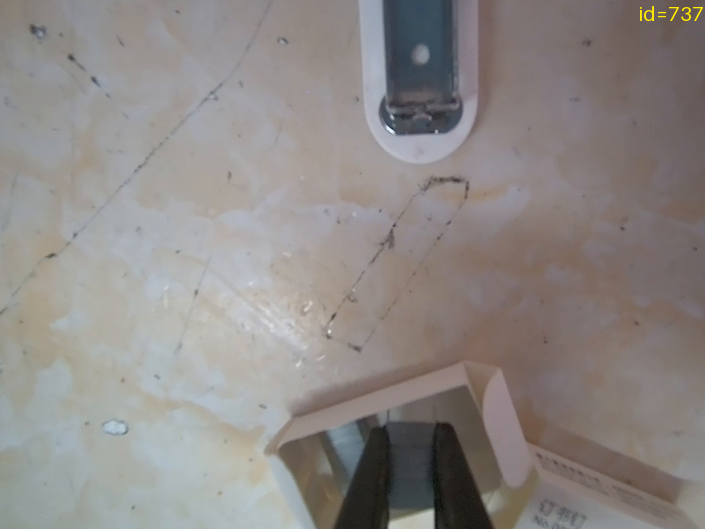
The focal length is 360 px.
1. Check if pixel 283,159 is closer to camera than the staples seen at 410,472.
no
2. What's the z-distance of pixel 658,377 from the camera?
3.7 in
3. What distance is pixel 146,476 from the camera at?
5.1 in
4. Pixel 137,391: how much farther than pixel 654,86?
1.8 in
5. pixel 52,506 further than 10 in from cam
no
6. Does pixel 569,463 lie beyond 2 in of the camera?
yes
